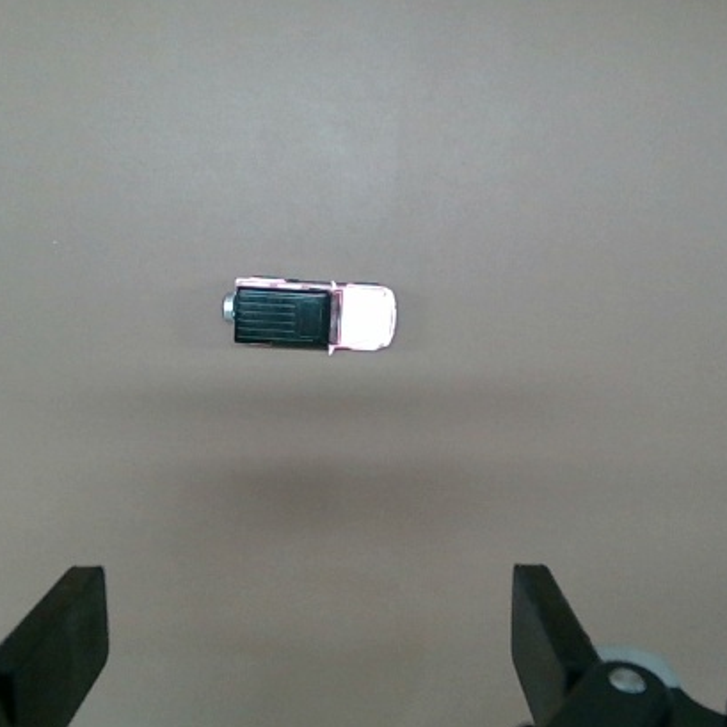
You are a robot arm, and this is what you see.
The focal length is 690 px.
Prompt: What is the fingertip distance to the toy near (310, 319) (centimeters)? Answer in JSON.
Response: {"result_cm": 35.6}

